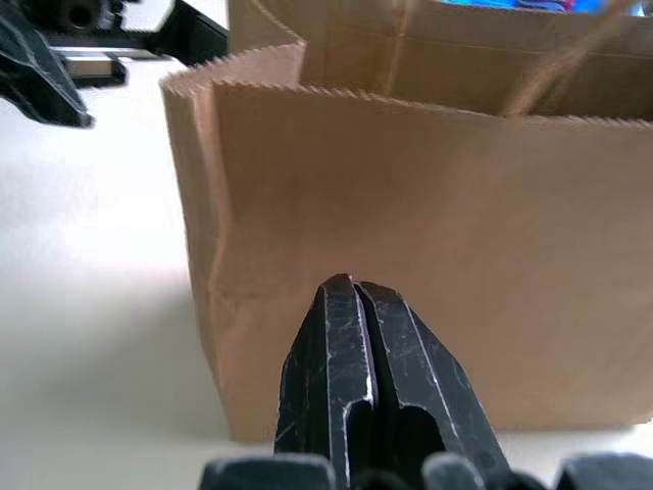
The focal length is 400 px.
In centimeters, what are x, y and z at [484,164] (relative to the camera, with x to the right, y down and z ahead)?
(3.9, -1.9, 9.7)

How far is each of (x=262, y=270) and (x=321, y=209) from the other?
0.025m

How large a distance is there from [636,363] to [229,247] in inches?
6.37

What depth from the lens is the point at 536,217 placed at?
0.347 feet

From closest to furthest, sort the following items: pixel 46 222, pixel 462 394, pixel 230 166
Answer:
pixel 462 394 → pixel 230 166 → pixel 46 222

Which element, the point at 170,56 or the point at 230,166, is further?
the point at 170,56

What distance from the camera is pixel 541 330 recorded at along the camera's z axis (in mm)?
131

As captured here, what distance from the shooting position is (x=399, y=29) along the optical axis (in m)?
0.210

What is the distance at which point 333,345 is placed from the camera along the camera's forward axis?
65mm

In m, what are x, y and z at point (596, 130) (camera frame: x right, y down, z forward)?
(0.065, -0.027, 0.094)

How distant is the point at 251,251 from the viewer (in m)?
0.106

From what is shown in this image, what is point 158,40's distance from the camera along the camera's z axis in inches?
7.62

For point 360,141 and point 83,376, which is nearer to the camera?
point 360,141

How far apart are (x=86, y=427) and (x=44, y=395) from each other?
0.027 m

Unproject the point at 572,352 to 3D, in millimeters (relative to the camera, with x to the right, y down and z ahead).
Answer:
(90, 39, 142)

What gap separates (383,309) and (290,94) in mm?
46

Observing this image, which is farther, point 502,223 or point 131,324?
point 131,324

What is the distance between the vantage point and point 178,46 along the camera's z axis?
7.83 inches

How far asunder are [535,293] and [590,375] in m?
0.065

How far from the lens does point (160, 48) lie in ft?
0.642

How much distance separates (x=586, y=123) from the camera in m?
0.092

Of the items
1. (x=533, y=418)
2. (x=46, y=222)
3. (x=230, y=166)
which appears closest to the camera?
(x=230, y=166)

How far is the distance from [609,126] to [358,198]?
0.199 feet
